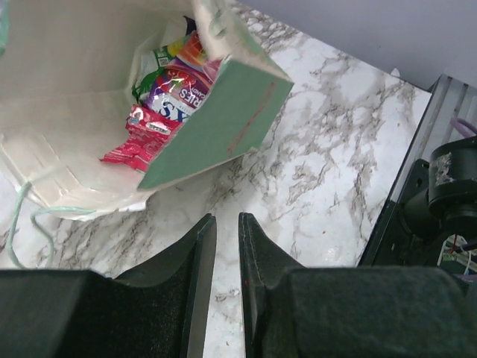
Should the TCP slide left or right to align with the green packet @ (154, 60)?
left
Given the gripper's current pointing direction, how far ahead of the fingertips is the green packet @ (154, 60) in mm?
227
